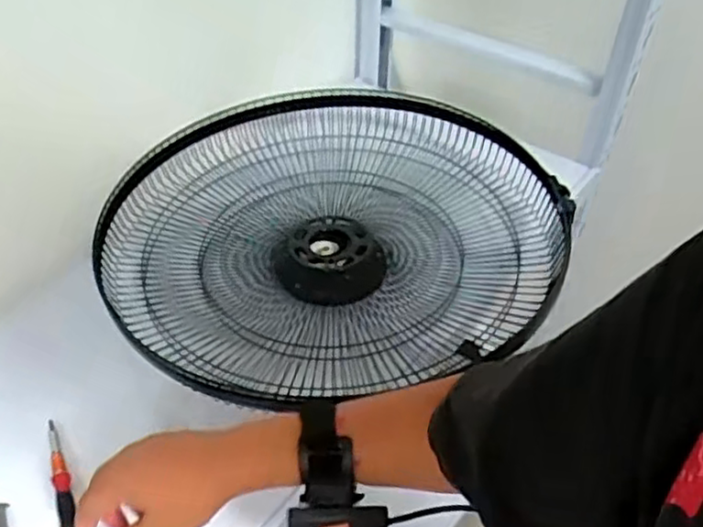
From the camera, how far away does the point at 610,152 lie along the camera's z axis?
0.942m

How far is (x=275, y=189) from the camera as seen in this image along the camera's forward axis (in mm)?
856

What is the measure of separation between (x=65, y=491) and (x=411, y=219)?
1.567ft

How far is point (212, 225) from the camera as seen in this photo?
82.1 centimetres

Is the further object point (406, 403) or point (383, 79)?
point (383, 79)

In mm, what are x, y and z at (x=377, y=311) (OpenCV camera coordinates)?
(28, 55, 772)

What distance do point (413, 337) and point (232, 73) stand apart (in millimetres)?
706

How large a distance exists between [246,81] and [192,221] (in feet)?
1.608

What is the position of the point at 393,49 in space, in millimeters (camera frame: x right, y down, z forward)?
(61, -316, 1056)

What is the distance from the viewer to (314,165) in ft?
3.003

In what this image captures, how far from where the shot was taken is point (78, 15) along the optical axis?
107.2 cm

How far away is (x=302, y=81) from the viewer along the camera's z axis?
48.16 inches

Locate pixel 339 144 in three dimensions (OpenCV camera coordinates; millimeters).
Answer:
(-17, -156, 920)

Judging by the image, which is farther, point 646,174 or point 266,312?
point 646,174

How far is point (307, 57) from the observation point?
116.8 cm

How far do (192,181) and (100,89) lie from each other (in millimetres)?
514

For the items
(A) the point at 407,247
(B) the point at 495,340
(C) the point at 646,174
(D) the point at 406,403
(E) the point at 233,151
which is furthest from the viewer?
(C) the point at 646,174

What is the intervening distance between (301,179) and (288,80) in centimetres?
41.6

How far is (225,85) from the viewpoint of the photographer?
124.1 cm

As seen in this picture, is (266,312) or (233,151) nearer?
(266,312)

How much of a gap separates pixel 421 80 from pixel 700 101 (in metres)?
0.410

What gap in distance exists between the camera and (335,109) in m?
0.944

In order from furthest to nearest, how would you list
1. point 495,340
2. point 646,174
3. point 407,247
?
point 646,174 > point 407,247 > point 495,340
